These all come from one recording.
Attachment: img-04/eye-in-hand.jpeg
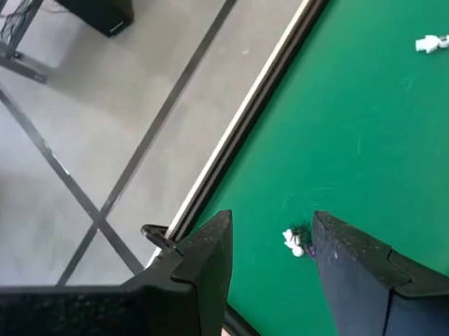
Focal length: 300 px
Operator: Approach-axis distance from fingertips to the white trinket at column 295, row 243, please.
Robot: 23.1cm
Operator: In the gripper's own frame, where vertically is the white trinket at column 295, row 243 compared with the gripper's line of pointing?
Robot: Down 16.0cm
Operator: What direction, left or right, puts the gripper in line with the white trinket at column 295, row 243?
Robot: Right
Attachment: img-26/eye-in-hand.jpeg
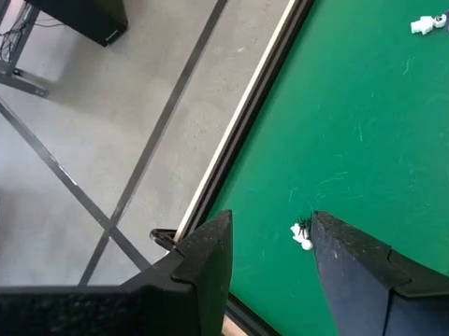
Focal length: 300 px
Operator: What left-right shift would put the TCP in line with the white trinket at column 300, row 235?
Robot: Right 5.8cm
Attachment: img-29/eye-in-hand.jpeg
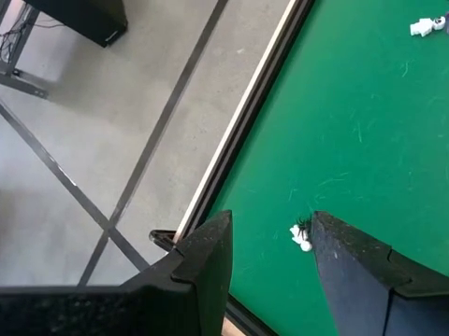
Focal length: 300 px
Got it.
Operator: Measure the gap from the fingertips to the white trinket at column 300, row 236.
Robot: 28.4cm
